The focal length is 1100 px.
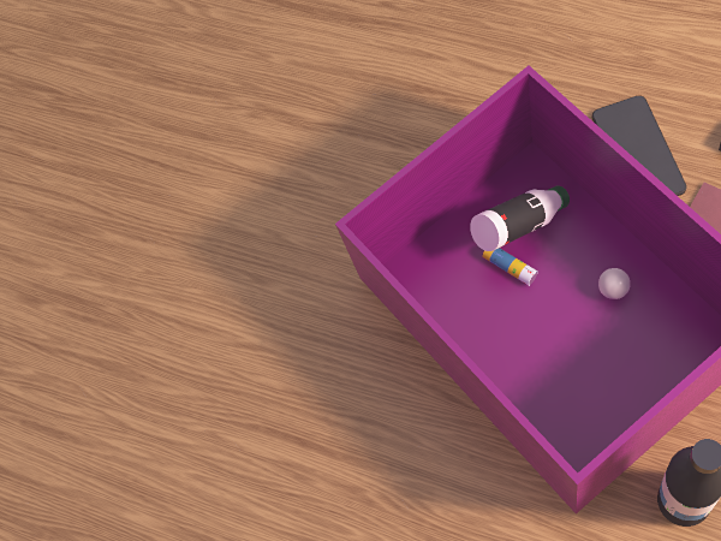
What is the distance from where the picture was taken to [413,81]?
1522mm

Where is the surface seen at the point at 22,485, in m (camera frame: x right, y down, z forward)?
(-0.429, 0.272, 1.395)

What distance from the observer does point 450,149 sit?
4.292 ft

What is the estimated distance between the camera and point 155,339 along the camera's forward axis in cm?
144.1

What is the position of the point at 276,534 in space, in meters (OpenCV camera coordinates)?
(-0.100, 0.316, 1.316)

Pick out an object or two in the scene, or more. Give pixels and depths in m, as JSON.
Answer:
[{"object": "battery", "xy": [511, 265], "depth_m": 1.369}, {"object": "bottle", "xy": [693, 483], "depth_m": 1.090}]

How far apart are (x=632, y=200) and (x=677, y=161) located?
0.484ft

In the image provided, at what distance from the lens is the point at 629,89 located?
1.460 m

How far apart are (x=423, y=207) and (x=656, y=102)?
349mm

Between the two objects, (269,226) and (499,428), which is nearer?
(499,428)

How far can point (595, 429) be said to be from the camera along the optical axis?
4.248 feet

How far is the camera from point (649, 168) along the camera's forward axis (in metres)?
1.403

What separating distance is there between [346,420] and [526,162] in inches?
16.19

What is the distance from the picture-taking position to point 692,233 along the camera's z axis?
4.013ft

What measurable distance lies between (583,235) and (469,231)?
14.5 cm

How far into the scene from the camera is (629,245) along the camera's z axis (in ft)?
4.508
